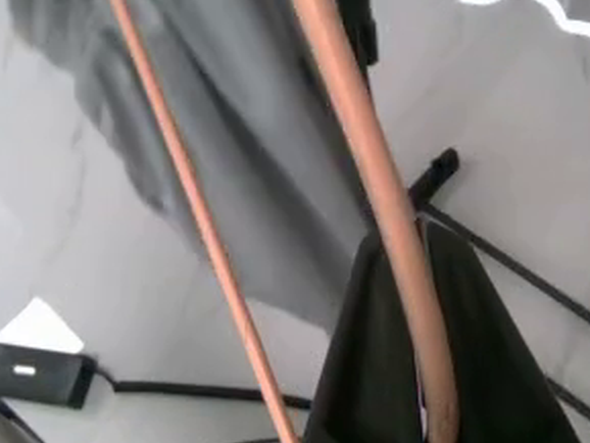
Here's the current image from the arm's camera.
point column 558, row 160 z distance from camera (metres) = 1.29
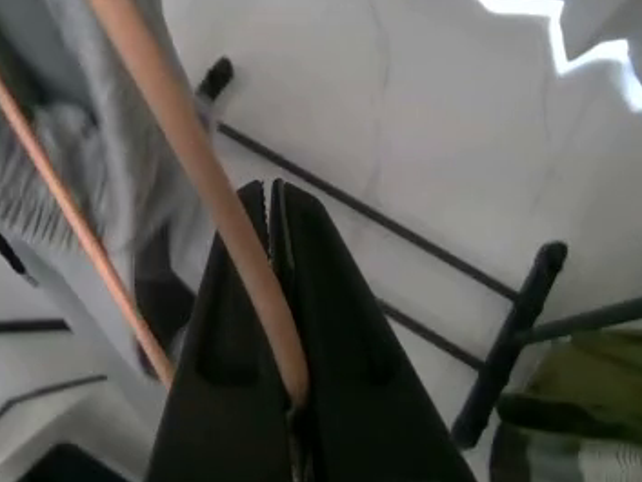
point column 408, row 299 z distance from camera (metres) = 1.11
